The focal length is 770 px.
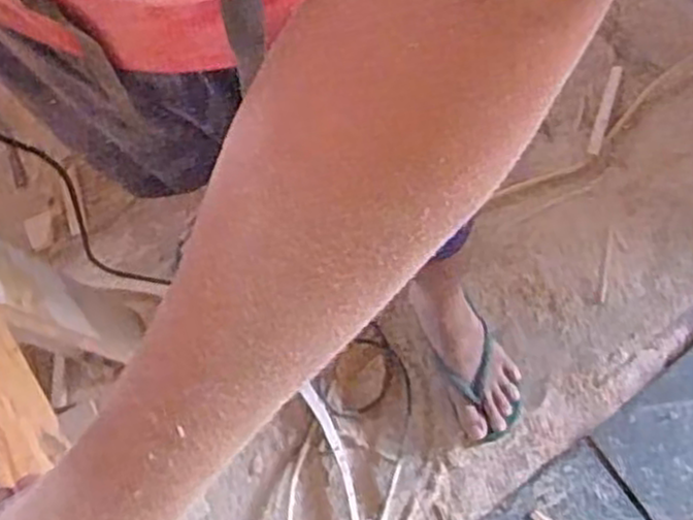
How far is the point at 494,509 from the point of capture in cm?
108.8

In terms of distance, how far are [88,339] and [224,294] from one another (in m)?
0.70

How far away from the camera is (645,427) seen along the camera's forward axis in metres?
1.08

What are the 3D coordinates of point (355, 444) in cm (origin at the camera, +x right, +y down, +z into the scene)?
(1.5, 25.8, 113.5)

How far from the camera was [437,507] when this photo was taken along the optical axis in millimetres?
1103

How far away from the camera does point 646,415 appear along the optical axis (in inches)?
42.78

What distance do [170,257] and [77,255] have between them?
0.15 meters

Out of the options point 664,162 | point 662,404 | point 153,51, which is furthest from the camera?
point 664,162

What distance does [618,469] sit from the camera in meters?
1.08

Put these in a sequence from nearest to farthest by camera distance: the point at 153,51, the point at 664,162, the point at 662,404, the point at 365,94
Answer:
the point at 365,94, the point at 153,51, the point at 662,404, the point at 664,162

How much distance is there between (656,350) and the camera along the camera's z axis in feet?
3.66

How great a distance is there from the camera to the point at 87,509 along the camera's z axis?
268 mm

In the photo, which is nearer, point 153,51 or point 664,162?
point 153,51

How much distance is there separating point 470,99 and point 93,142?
0.63 m

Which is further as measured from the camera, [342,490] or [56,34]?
[342,490]

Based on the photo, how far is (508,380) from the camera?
1.11 metres

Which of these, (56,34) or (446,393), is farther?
(446,393)

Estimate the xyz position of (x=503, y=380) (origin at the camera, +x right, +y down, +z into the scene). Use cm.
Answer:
(22.6, 16.7, 111.1)

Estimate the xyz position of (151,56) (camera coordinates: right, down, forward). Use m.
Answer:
(-0.120, -0.126, 0.467)

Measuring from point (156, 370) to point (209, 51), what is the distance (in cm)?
26.5

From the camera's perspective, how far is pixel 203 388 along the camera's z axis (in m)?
0.25

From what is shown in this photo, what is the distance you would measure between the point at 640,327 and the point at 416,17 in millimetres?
1027

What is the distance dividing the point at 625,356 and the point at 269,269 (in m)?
1.00
